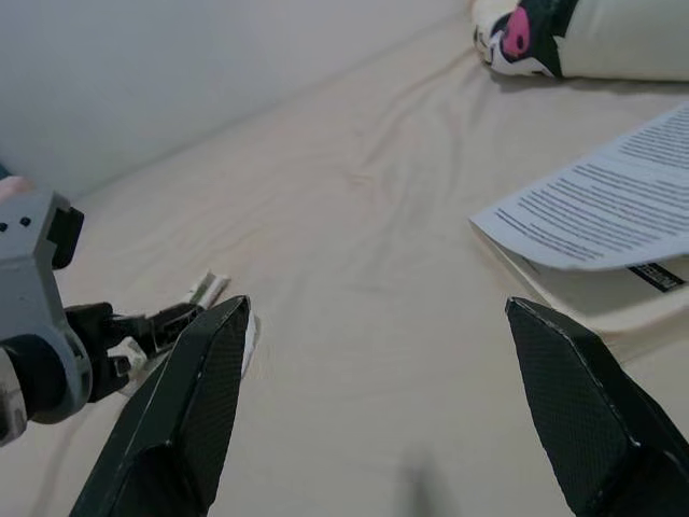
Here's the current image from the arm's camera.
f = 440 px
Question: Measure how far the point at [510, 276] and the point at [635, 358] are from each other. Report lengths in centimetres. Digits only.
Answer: 8.9

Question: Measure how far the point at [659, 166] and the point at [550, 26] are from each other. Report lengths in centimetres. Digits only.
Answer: 20.5

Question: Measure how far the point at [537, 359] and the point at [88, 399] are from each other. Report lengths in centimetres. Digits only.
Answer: 25.5

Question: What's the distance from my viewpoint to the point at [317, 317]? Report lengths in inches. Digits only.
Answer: 13.1

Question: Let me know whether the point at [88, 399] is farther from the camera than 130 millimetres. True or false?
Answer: true

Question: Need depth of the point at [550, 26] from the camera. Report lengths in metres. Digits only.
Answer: 0.386

